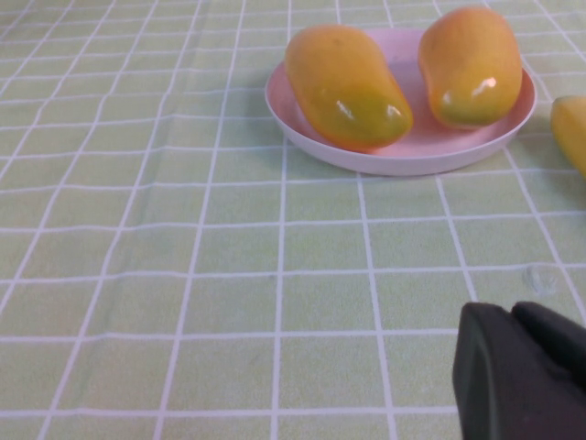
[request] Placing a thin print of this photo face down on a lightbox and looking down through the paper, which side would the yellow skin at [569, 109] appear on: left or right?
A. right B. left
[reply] B
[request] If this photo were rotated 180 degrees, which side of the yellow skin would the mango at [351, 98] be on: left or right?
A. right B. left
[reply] A
